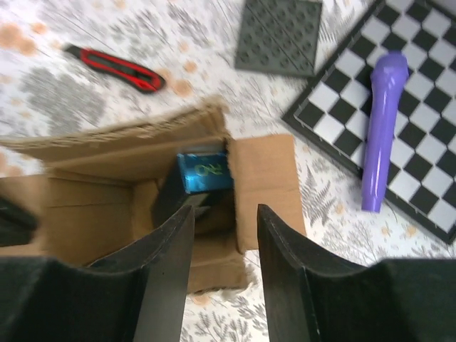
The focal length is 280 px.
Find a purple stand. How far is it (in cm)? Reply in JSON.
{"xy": [390, 74], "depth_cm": 39.2}
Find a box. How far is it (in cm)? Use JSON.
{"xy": [94, 196], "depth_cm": 30.1}
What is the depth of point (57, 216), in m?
0.238
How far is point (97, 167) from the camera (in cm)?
26.0
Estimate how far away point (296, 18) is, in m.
0.450
